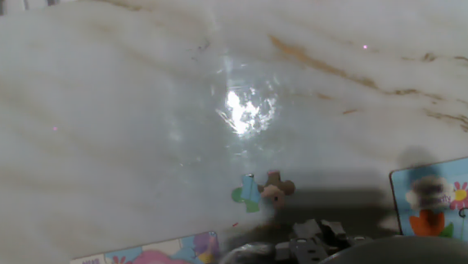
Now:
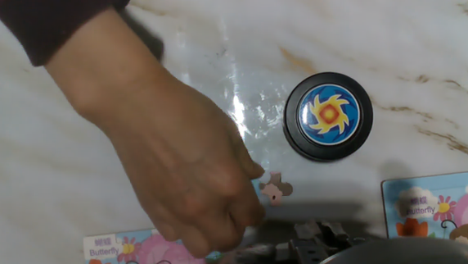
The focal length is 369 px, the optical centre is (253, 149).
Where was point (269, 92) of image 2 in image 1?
[260, 85]
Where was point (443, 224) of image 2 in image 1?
[461, 212]
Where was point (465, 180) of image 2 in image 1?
out of view
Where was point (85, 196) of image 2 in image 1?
[68, 215]
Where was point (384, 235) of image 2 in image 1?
[396, 229]
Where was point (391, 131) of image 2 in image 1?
[397, 117]
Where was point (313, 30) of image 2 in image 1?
[303, 13]
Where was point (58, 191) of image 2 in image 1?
[38, 212]
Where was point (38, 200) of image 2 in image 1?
[18, 223]
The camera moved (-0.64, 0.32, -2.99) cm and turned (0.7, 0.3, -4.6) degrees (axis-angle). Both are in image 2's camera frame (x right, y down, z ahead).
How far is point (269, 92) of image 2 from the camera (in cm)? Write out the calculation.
Match in image 1: (260, 85)
Lens distortion: small
With the camera's turn undone = (260, 85) rotated by (-0.7, -0.3, 4.6) degrees = (263, 90)
Shift in x = 263 - 269 = -6 px, too small to triangulate
Depth: about 33.4 cm
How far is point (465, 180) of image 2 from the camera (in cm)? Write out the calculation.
Match in image 1: out of view, so can't triangulate
Depth: about 33.1 cm
